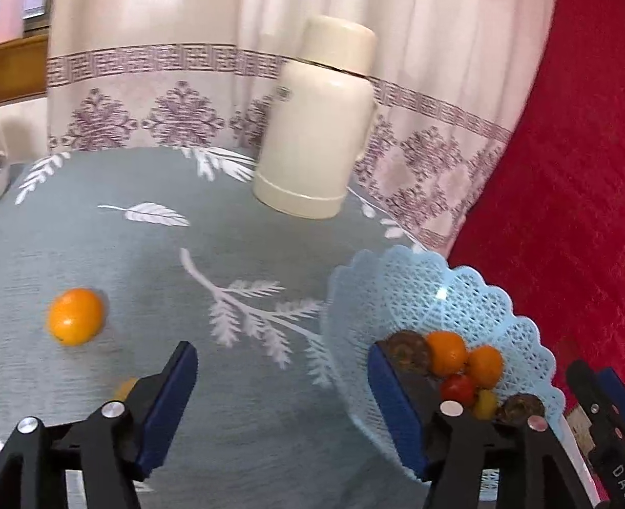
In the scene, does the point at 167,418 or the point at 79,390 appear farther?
the point at 79,390

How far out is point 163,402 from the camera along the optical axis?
7.4 centimetres

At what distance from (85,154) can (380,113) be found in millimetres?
535

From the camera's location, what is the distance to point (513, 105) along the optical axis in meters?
0.821

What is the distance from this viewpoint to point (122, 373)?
0.166 metres

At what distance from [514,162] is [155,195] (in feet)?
3.619

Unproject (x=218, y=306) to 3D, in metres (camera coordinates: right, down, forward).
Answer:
(-0.072, 0.040, 0.234)

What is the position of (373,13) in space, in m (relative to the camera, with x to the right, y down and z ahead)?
(0.133, -0.472, 0.480)

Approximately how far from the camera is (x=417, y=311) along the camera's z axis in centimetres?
27.5

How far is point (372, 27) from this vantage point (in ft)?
1.630

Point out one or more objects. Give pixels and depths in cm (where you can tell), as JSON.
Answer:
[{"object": "orange", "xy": [76, 316], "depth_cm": 15.9}, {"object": "small yellow fruit", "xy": [126, 387]}, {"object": "grey leaf-print tabletop", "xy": [273, 444], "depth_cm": 16.1}]

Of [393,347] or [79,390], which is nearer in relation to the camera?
[79,390]

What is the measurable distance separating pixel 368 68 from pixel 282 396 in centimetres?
35.4

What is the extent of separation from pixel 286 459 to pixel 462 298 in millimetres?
215

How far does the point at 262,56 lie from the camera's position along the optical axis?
49.7cm

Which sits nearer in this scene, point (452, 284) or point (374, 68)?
point (452, 284)

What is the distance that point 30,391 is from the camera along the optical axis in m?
0.126

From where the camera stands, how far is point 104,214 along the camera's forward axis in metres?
0.283
